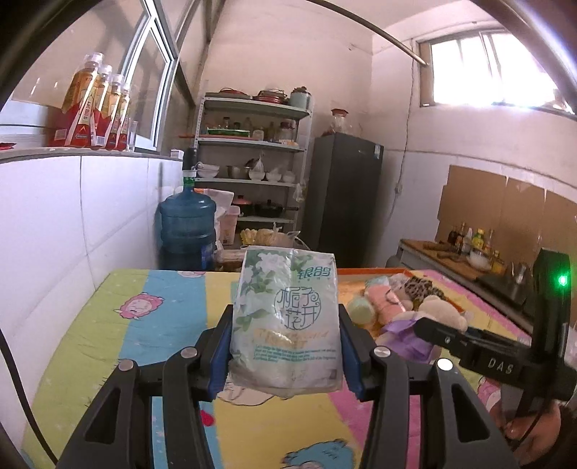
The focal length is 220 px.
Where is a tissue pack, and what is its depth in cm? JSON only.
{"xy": [287, 321], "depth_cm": 9.9}
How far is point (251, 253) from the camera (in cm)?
13.0
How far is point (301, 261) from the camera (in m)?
0.125
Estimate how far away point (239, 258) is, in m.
1.005
